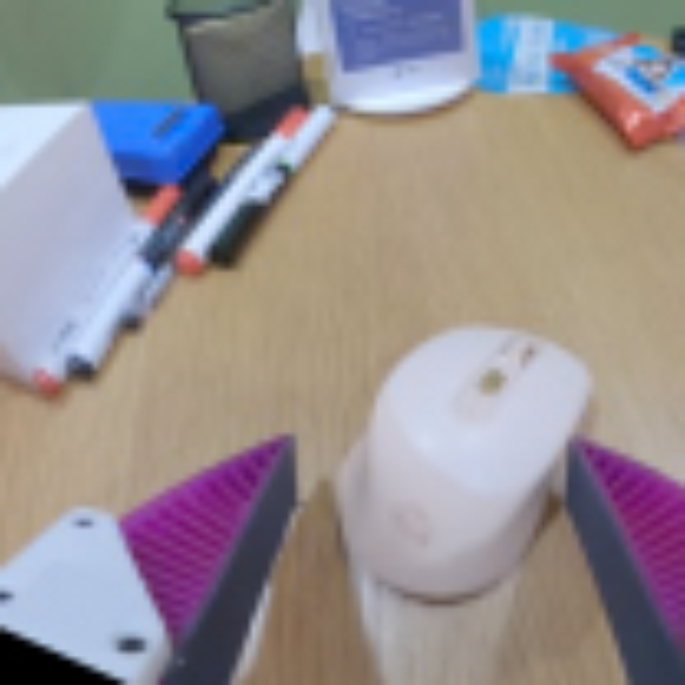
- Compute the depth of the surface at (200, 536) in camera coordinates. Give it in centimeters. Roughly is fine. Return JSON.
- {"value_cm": 12}
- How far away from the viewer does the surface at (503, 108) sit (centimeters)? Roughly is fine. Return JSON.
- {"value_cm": 36}
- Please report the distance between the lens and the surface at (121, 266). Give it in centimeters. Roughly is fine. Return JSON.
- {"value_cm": 29}
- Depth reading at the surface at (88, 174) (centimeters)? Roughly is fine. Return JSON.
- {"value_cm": 27}
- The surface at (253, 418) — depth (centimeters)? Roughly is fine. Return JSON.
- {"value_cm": 24}
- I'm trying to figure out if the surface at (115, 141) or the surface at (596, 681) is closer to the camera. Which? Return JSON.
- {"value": "surface at (596, 681)"}
